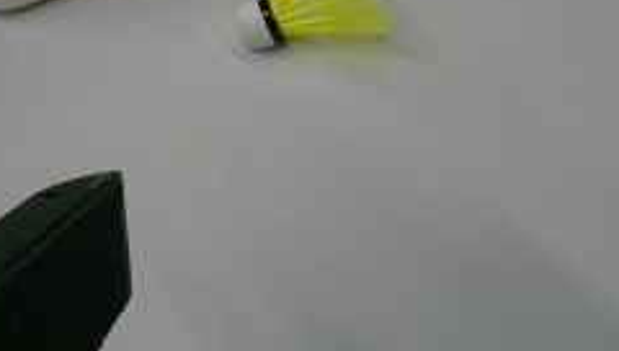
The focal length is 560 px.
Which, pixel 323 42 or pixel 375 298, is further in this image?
pixel 323 42

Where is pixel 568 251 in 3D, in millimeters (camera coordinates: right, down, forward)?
(106, 31, 224)

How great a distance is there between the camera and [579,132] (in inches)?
10.35

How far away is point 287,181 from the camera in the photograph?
0.857 ft

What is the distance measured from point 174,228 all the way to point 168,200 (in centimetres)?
1.6

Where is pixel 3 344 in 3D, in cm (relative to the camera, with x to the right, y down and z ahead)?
(-3.0, 1.7, 5.9)

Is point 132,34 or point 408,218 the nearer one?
point 408,218

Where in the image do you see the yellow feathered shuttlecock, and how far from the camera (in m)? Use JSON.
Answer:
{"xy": [323, 6], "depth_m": 0.292}

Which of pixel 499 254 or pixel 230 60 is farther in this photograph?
pixel 230 60

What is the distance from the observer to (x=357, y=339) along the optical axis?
0.212m

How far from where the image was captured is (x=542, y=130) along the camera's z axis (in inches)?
10.46

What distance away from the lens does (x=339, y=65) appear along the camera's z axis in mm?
308

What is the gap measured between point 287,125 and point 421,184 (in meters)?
0.075

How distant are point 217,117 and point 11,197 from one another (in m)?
0.102

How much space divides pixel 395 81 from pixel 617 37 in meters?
0.132

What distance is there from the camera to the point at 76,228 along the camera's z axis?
0.068 meters

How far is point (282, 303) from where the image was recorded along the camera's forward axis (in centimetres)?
22.4

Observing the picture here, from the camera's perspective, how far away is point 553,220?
0.768ft
